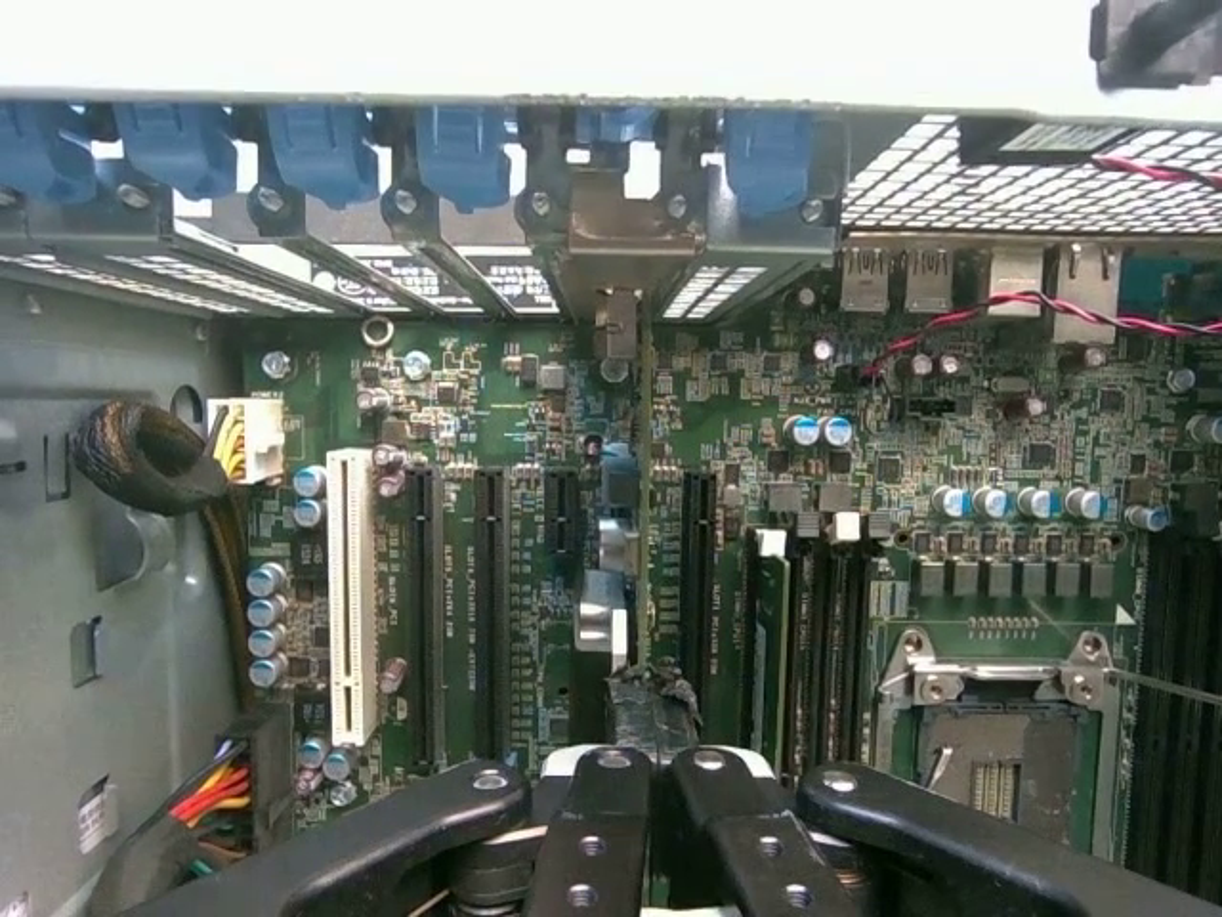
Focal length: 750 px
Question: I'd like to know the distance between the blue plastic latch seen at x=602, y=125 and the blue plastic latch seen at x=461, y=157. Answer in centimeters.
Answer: 2.0

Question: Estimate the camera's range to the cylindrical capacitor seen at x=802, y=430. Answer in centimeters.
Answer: 21.7

